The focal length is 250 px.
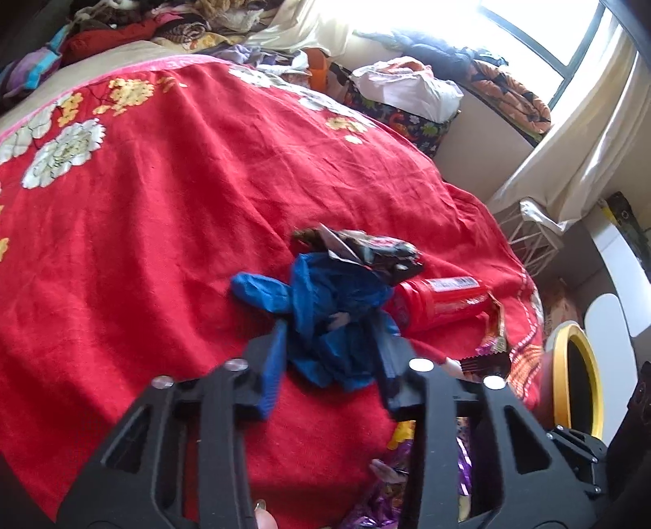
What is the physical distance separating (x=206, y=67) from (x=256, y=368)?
45.5cm

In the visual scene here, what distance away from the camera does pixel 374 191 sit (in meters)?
0.209

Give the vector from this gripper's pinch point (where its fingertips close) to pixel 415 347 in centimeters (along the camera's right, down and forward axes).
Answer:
(5.5, 1.9, 0.9)

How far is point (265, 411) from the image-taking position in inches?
2.57

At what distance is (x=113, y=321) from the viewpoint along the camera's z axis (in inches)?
3.10

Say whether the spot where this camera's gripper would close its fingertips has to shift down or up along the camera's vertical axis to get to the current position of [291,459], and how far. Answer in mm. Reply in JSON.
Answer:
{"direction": "down", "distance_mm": 42}

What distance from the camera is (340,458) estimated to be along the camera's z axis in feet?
0.262

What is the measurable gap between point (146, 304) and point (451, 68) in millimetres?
1484

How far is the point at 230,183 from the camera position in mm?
135

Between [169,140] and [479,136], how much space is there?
1.448 m

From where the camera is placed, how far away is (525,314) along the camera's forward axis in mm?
216

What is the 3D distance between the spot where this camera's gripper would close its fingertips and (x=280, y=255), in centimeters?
4.4

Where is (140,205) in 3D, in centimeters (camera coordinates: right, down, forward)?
(-10.4, -3.0, 11.1)

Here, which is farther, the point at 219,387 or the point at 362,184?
the point at 362,184

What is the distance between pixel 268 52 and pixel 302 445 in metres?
1.454

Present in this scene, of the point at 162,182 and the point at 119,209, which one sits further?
the point at 162,182

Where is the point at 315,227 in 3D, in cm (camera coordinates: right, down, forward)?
(-0.6, -2.1, 16.4)

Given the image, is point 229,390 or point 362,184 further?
point 362,184

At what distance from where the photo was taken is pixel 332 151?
22.5 cm

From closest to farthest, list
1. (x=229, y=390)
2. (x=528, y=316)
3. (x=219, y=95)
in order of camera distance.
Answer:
(x=229, y=390), (x=528, y=316), (x=219, y=95)

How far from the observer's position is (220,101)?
0.237 meters

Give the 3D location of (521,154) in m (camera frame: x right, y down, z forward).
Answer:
(1.054, -0.566, 0.952)

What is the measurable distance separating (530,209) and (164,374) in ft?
4.354

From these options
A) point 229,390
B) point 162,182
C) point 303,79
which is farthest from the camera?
point 303,79

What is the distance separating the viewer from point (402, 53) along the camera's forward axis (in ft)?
3.383

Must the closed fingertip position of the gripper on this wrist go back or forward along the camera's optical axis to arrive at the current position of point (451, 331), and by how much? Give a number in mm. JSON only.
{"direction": "forward", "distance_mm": 31}

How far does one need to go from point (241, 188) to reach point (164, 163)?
63mm
